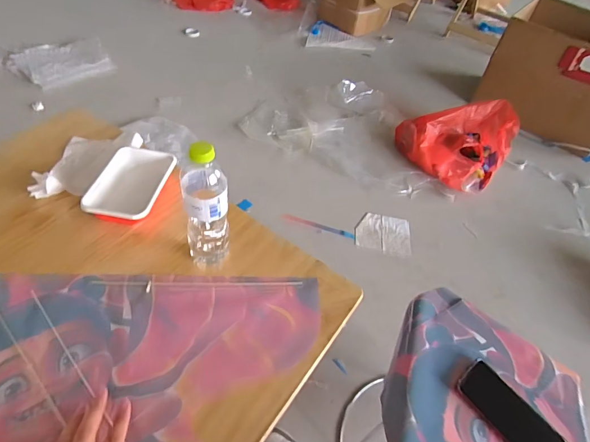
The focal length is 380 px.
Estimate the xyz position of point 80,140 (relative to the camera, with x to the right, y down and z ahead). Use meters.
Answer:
(-0.459, -0.175, 0.821)

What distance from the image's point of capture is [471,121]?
67.64 inches

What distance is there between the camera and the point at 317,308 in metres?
0.64

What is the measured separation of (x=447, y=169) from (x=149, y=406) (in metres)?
1.47

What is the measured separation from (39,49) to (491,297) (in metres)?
2.53

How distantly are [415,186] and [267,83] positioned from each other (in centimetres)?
96.8

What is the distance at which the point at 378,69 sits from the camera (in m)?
2.31

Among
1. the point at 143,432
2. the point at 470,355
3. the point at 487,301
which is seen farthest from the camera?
the point at 487,301

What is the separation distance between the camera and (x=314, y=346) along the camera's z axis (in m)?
0.60

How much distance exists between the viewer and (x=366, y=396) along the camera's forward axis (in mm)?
999

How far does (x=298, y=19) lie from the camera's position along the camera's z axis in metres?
2.56

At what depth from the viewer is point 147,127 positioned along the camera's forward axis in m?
1.61

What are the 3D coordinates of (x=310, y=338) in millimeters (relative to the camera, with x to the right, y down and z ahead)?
(25, 183, 606)

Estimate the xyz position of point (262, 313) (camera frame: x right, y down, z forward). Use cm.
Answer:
(-5.1, 14.6, 62.0)

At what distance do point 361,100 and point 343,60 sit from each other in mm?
573

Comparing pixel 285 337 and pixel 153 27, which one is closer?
pixel 285 337

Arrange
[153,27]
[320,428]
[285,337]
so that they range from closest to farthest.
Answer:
[285,337], [320,428], [153,27]

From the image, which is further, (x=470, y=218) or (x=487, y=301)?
(x=470, y=218)

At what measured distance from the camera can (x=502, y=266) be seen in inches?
61.28

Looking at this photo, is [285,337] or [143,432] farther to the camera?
[285,337]

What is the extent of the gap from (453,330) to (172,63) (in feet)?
6.50

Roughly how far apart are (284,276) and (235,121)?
52.12 inches

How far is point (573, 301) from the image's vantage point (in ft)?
4.47
